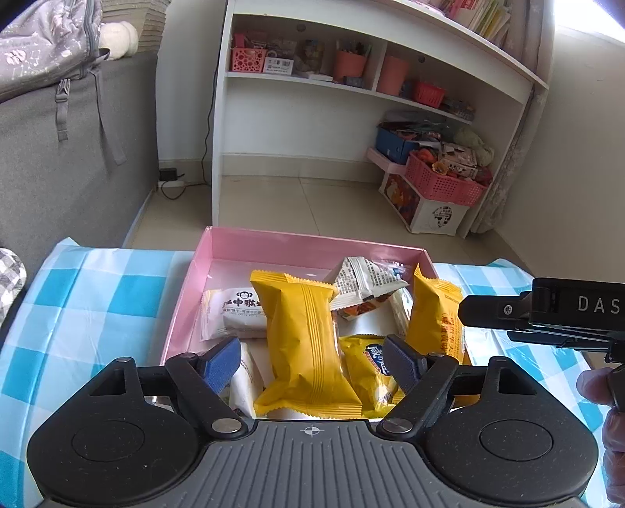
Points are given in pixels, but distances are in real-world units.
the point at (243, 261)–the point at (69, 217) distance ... 14.2 in.
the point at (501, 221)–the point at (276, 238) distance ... 42.7 in.
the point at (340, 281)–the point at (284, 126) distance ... 39.3 in.
